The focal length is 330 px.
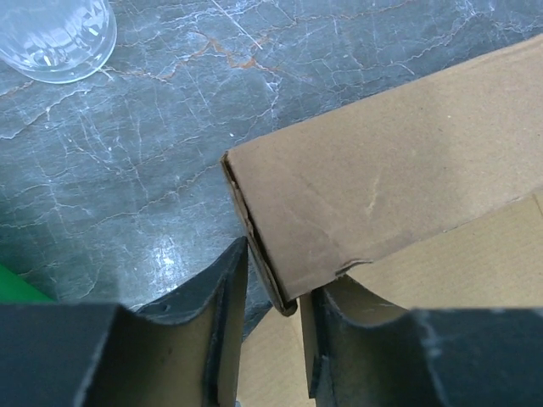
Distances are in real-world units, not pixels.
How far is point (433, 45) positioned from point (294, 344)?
0.665ft

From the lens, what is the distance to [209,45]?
0.198 metres

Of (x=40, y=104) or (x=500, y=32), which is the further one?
(x=500, y=32)

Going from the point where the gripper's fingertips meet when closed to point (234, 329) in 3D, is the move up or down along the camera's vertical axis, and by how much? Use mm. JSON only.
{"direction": "down", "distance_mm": 17}

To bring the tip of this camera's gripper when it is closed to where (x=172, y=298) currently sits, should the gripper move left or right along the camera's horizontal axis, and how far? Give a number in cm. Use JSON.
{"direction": "left", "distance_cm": 2.3}

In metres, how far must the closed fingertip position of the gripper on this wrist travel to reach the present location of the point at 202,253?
0.054

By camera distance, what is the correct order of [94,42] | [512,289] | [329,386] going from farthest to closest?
[512,289] → [94,42] → [329,386]

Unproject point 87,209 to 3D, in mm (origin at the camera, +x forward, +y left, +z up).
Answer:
(182, 104, -3)

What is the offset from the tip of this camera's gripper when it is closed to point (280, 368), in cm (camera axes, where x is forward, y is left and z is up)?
(2.9, -0.4, -6.9)

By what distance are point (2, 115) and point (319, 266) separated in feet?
0.648

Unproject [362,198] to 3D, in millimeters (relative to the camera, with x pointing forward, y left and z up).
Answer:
(102, -26, 2)

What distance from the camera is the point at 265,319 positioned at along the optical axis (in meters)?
0.181

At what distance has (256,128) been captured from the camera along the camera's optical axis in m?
0.195

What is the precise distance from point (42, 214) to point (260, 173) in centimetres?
14.4

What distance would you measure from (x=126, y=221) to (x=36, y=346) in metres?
0.163

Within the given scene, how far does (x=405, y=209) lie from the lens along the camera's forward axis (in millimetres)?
102

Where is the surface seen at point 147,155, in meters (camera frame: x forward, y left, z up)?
(0.188, 0.073, 0.028)

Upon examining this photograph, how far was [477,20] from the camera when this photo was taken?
0.217m

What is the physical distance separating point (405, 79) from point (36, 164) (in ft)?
0.727

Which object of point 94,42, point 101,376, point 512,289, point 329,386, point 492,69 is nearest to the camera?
point 101,376

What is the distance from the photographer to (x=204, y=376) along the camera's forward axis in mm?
63

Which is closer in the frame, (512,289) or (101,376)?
(101,376)

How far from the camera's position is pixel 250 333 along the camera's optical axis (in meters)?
0.179

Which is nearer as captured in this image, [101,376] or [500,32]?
[101,376]

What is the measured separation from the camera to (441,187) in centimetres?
10.4

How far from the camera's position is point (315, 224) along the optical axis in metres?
0.100

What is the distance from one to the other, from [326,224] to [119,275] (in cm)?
13.2
